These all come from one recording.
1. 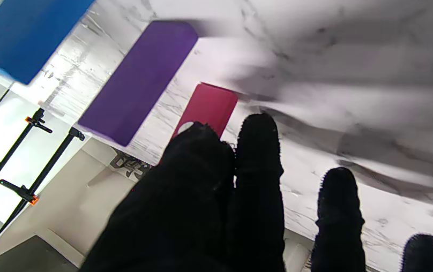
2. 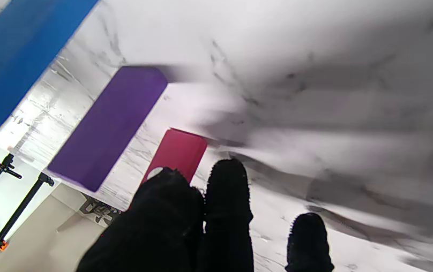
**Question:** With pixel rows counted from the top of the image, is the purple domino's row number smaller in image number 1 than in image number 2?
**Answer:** yes

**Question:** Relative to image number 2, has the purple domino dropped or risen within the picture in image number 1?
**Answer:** risen

